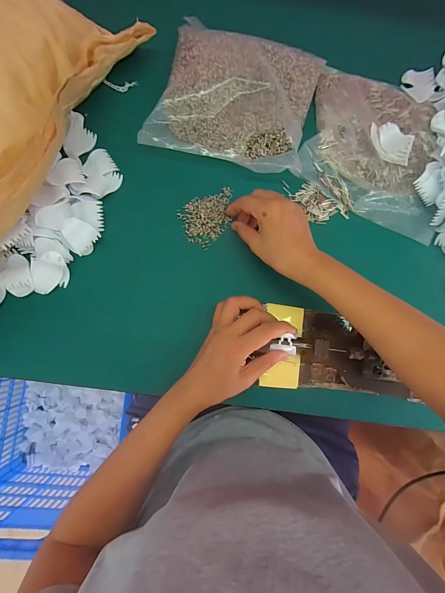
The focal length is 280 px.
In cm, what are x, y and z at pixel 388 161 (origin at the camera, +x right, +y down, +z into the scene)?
(24.6, -20.0, 41.2)

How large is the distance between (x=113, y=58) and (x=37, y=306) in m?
0.352

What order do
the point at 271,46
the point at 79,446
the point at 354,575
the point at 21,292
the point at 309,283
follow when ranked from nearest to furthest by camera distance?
the point at 354,575 → the point at 309,283 → the point at 21,292 → the point at 271,46 → the point at 79,446

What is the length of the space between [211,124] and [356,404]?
441 millimetres

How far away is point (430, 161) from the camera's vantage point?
16.14 inches

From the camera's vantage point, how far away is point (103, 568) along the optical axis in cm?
23.5

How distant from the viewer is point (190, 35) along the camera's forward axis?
1.324 feet

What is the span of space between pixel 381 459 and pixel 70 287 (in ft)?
2.358

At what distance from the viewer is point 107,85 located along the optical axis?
41.7 cm

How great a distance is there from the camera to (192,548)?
0.684 feet

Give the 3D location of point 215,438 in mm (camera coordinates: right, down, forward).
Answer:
(-11, 215, 421)

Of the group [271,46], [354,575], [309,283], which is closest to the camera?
[354,575]

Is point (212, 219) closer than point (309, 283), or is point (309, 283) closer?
point (309, 283)

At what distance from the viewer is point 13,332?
35.1cm

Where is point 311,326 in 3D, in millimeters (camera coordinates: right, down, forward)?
(122, 41, 379)

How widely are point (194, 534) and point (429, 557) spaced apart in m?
0.517

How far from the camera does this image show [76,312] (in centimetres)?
37.7

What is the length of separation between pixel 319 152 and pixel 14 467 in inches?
49.39

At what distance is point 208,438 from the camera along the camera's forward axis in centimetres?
42.0

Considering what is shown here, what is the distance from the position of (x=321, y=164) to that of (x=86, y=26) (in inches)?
15.00

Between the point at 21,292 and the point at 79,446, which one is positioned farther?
the point at 79,446

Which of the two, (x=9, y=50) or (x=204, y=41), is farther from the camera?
(x=204, y=41)

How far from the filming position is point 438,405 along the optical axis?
0.253m
